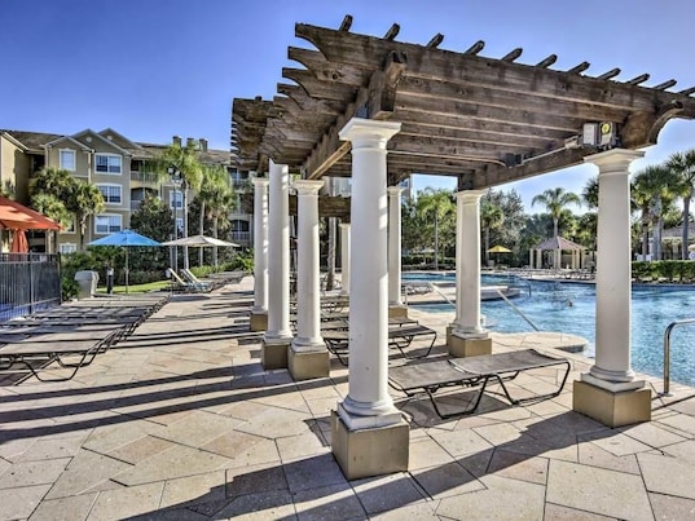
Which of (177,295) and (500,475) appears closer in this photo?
(500,475)

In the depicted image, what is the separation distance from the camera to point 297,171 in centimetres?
718

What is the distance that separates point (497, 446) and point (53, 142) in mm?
35612

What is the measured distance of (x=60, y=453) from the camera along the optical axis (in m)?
3.82

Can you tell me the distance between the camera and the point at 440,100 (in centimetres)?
414

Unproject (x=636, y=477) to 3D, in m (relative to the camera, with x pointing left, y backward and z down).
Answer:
(-2.27, -3.33, 1.71)

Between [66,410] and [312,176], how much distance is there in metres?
4.01

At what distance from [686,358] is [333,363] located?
7.57m

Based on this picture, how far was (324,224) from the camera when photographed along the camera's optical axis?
3308 cm

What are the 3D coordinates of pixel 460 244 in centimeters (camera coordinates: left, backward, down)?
(-183, -693, -25)

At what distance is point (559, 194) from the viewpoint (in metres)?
41.7

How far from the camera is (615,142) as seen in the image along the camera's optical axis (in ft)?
14.6

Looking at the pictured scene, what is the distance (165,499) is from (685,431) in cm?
472

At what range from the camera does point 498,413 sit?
15.3 feet

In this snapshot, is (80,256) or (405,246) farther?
(405,246)

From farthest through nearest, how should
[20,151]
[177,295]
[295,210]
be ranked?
[20,151]
[177,295]
[295,210]

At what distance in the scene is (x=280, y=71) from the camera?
11.3 ft

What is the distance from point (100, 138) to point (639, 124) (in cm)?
3616

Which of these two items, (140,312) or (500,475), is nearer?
(500,475)

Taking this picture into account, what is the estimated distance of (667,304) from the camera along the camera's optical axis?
16668 millimetres

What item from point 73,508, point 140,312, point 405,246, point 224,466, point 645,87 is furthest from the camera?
point 405,246

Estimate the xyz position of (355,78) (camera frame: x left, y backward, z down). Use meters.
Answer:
(-0.06, -3.42, -1.45)

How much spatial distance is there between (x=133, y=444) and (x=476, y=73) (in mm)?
4463
